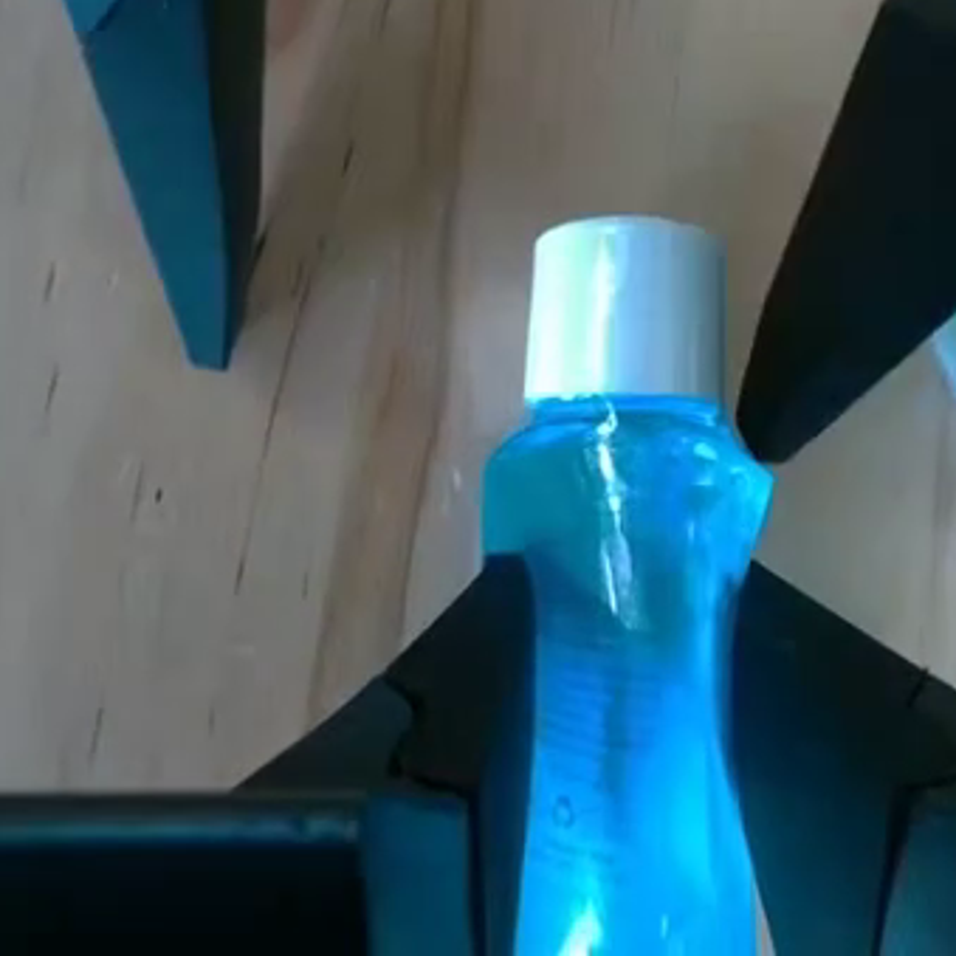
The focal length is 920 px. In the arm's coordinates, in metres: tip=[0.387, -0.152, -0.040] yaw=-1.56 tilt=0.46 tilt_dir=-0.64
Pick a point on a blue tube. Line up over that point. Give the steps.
Blue tube: at (610, 678)
Spot straight below the gripper: (615, 615)
Offset right in the picture: about -0.008 m
Offset up in the picture: about -0.003 m
Picture right, in the arm's axes = (cos(yaw), sin(yaw)) = (cos(-1.56), sin(-1.56)) = (0.011, -1.000)
Picture up, in the arm's axes = (-sin(yaw), cos(yaw)) = (1.000, 0.011)
Move = offset right * picture right + offset up * picture up = -0.008 * (0.011, -1.000) + (-0.003) * (1.000, 0.011) = (-0.003, 0.008) m
Target = tip + move = (0.387, -0.152) + (-0.003, 0.008) = (0.384, -0.144) m
Length of the move = sqrt((-0.003)^2 + 0.008^2) = 0.009 m
Lined up to begin with (within 0.02 m)? 0.009 < 0.02, so yes
